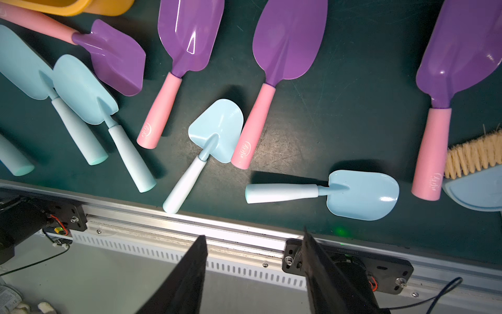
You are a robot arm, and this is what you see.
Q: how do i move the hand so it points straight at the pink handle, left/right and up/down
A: 0.2 cm right, then 1.6 cm up
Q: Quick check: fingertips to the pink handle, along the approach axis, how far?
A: approx. 14.2 cm
